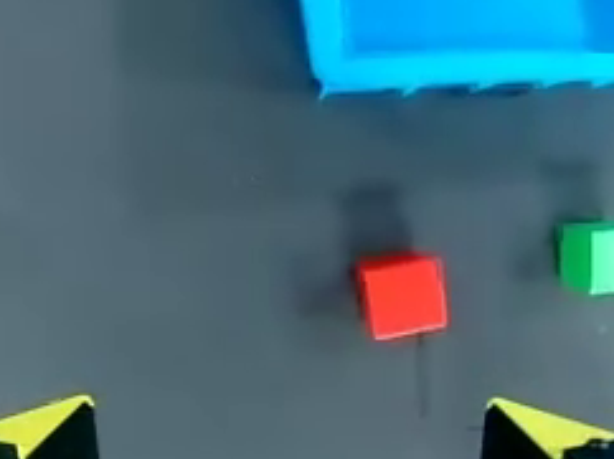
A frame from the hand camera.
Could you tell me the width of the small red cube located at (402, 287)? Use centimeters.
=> Side to side, the width of the small red cube located at (402, 287) is about 3 centimeters.
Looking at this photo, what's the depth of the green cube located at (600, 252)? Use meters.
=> Relative to the camera, the green cube located at (600, 252) sits at a depth of 0.20 meters.
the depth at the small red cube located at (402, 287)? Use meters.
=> Along the camera's viewing axis, the small red cube located at (402, 287) is 0.21 meters out.
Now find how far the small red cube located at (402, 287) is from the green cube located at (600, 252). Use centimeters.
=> The actual distance between the green cube located at (600, 252) and the small red cube located at (402, 287) is close to 9 centimeters.
